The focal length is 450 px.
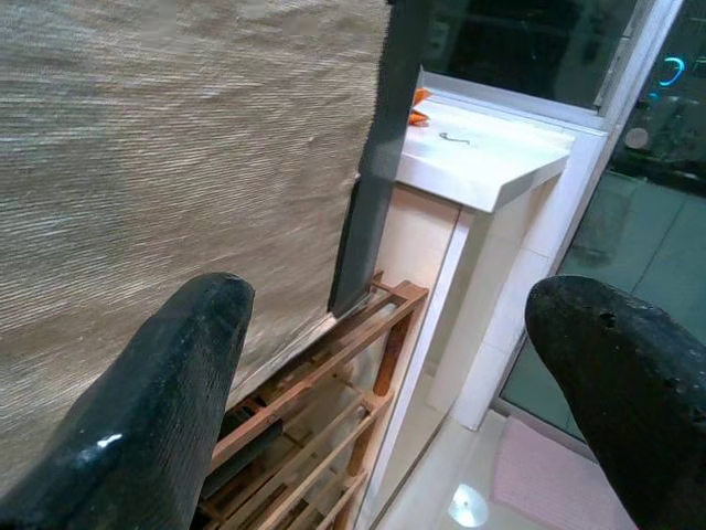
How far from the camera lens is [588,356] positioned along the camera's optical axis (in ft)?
0.260

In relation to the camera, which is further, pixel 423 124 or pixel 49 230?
pixel 423 124

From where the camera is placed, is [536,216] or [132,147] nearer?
[132,147]

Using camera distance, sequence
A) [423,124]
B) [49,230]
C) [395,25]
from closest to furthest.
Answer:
1. [49,230]
2. [395,25]
3. [423,124]

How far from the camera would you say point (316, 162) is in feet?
0.930

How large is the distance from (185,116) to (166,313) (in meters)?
0.140

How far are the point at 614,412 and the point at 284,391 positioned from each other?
12.41 inches

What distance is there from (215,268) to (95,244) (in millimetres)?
70

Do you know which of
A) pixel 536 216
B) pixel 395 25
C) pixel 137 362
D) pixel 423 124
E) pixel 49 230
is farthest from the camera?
pixel 536 216

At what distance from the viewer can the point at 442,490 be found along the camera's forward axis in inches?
38.02

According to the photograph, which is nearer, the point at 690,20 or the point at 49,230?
the point at 49,230

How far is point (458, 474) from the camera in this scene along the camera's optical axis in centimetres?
100.7

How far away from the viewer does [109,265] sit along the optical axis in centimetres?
18.3

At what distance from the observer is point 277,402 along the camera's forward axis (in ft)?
1.138

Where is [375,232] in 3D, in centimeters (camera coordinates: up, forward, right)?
(2.6, 43.1, 2.3)

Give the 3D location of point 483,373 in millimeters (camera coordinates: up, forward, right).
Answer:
(-279, 1073, 322)

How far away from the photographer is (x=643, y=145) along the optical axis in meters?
0.940

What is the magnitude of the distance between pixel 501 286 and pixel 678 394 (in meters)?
0.955

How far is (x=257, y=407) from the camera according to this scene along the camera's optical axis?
337mm

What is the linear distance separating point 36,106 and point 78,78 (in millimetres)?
17

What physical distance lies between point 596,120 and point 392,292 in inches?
25.26

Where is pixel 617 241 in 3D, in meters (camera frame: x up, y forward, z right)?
(0.043, 1.043, 0.633)

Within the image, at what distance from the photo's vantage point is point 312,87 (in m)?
0.253
